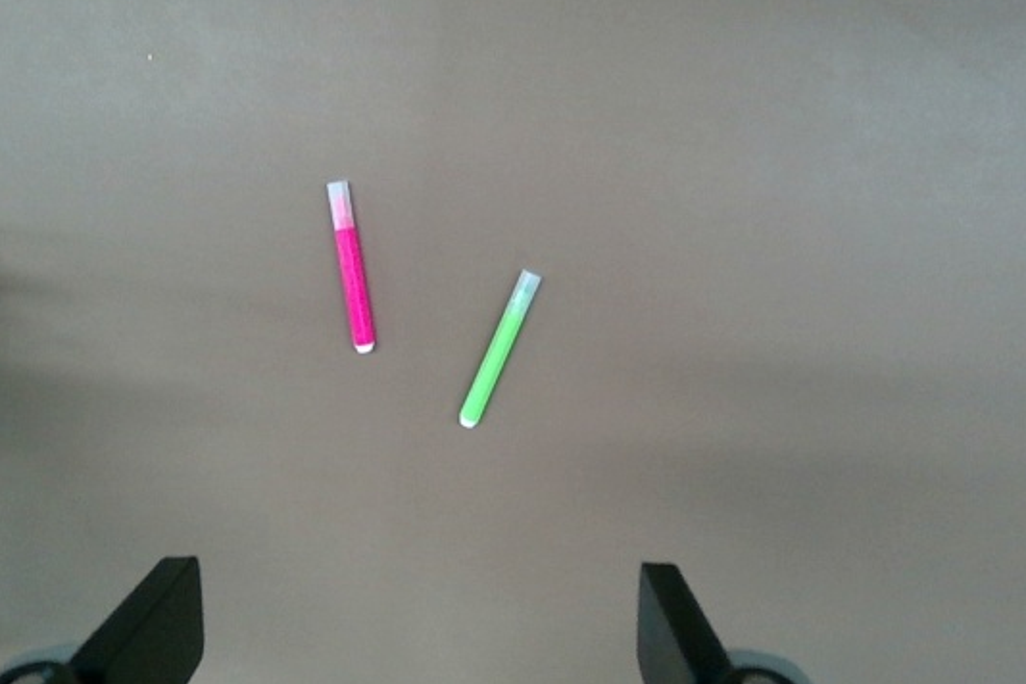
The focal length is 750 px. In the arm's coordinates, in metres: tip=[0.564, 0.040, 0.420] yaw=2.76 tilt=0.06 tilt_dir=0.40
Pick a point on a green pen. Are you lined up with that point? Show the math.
Green pen: pixel (517, 308)
Where the gripper would land: (480, 302)
Error right in the picture ≈ 0.030 m
Error up in the picture ≈ -0.004 m
Picture right, in the arm's axes = (cos(yaw), sin(yaw)) = (cos(2.76), sin(2.76)) = (-0.928, 0.372)
Picture up, in the arm's axes = (-sin(yaw), cos(yaw)) = (-0.372, -0.928)
Move = error right · picture right + error up · picture up = 0.030 · (-0.928, 0.372) + (-0.004) · (-0.372, -0.928) = (-0.026, 0.015) m
New position = tip + move = (0.564, 0.040) + (-0.026, 0.015) = (0.538, 0.055) m
Distance to move = √((-0.026)² + 0.015²) = 0.030 m
Lined up (within 0.02 m)? 0.030 ≥ 0.02, so no
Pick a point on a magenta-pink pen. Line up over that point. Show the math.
Magenta-pink pen: pixel (339, 191)
Where the gripper would land: (480, 302)
Error right in the picture ≈ -0.106 m
Error up in the picture ≈ 0.087 m
Picture right, in the arm's axes = (cos(yaw), sin(yaw)) = (cos(2.76), sin(2.76)) = (-0.928, 0.372)
Picture up, in the arm's axes = (-sin(yaw), cos(yaw)) = (-0.372, -0.928)
Move = error right · picture right + error up · picture up = -0.106 · (-0.928, 0.372) + 0.087 · (-0.372, -0.928) = (0.066, -0.120) m
New position = tip + move = (0.564, 0.040) + (0.066, -0.120) = (0.630, -0.080) m
Distance to move = √(0.066² + (-0.120)²) = 0.137 m
Lined up before moving (within 0.02 m)? 0.137 ≥ 0.02, so no
